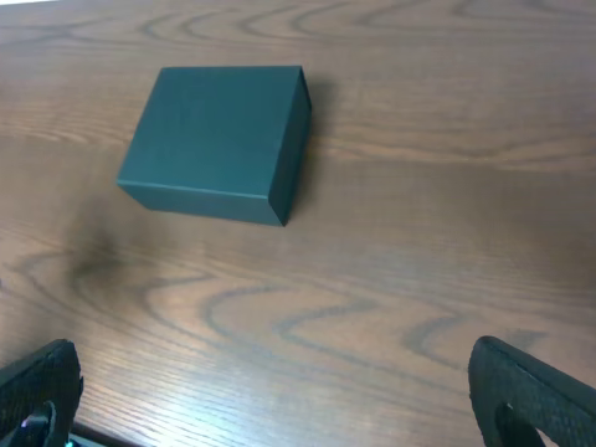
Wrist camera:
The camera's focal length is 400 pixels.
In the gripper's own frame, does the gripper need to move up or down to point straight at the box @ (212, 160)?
down

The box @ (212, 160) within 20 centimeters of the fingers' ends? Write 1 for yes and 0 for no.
0

